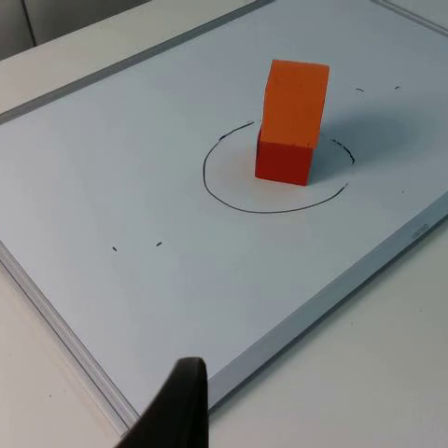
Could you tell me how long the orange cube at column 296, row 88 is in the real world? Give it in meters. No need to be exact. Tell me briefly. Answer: I'd put the orange cube at column 296, row 88 at 0.11 metres.
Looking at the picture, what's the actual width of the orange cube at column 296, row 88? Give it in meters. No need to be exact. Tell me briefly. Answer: About 0.05 metres, judging by the image.
